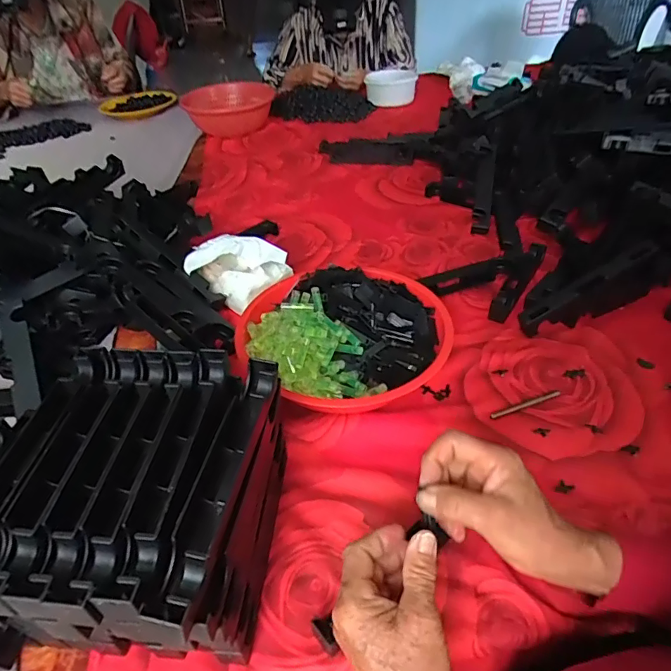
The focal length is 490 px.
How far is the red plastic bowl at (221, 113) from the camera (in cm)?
139.1
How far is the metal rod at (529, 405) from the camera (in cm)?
56.8
